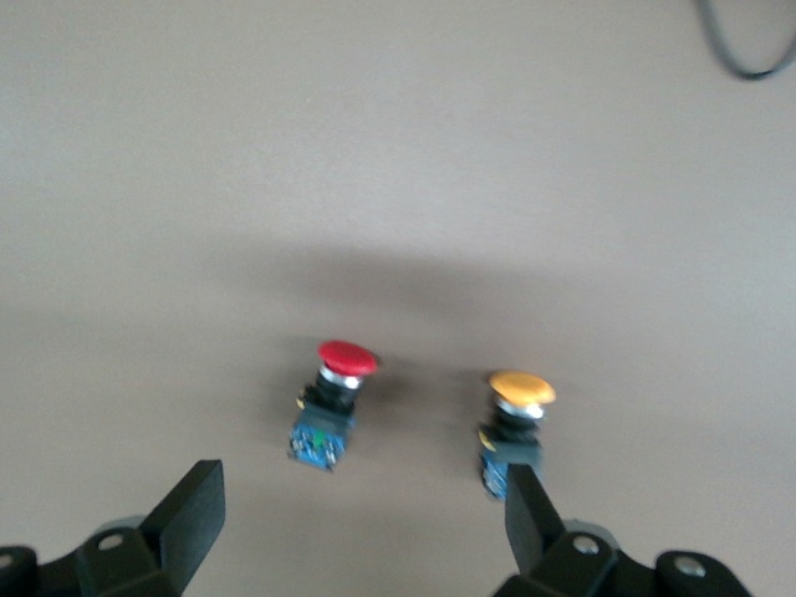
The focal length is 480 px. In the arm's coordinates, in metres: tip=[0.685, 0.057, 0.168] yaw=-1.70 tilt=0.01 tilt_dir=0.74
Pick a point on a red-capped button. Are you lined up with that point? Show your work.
Red-capped button: pixel (346, 360)
Spot straight below the gripper: (384, 359)
Gap right in the image ~ -0.023 m
Gap up in the image ~ 0.006 m
Image right, in the arm's axes = (cos(yaw), sin(yaw)) = (cos(-1.70), sin(-1.70)) = (-0.129, -0.992)
Image up, in the arm's axes = (-sin(yaw), cos(yaw)) = (0.992, -0.129)
Move = gap right * image right + gap up * image up = -0.023 * (-0.129, -0.992) + 0.006 * (0.992, -0.129) = (0.009, 0.022) m
Target = tip + move = (0.685, 0.057) + (0.009, 0.022) = (0.694, 0.079) m
Distance to move = sqrt(0.009**2 + 0.022**2) = 0.024 m
Lined up (within 0.02 m)? 0.024 >= 0.02, so no
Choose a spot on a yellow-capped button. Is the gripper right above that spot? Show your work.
Yellow-capped button: pixel (524, 391)
Spot straight below the gripper: (384, 359)
Gap right in the image ~ 0.091 m
Gap up in the image ~ -0.016 m
Image right, in the arm's axes = (cos(yaw), sin(yaw)) = (cos(-1.70), sin(-1.70)) = (-0.129, -0.992)
Image up, in the arm's axes = (-sin(yaw), cos(yaw)) = (0.992, -0.129)
Move = gap right * image right + gap up * image up = 0.091 * (-0.129, -0.992) + (-0.016) * (0.992, -0.129) = (-0.028, -0.088) m
Target = tip + move = (0.685, 0.057) + (-0.028, -0.088) = (0.657, -0.031) m
Distance to move = sqrt((-0.028)**2 + (-0.088)**2) = 0.092 m
Lined up (within 0.02 m)? 0.092 >= 0.02, so no
